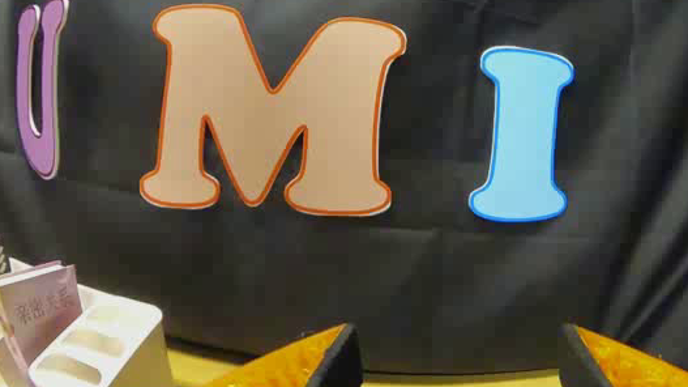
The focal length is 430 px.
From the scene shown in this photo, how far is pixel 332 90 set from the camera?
0.620 meters

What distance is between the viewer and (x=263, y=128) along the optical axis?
619 mm

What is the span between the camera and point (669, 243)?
614mm

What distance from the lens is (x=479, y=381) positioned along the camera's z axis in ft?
2.213

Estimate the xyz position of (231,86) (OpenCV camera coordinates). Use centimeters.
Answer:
(-17.9, -17.4, 60.7)

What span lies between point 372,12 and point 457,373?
2.406 ft

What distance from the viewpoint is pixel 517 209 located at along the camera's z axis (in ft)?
2.125

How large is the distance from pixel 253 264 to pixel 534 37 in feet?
2.170

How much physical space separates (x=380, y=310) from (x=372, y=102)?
0.379 meters

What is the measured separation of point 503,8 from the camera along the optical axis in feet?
2.091

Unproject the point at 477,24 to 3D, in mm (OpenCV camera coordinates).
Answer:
(217, -332, 638)

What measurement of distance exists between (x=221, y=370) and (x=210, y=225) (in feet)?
1.009

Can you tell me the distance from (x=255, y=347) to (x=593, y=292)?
0.633m

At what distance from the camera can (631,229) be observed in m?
0.647

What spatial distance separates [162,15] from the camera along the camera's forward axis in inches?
22.95

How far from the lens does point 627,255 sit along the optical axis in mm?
656

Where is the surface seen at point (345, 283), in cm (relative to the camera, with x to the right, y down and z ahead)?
(-0.3, 16.2, 66.0)

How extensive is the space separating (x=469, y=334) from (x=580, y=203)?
1.090 ft
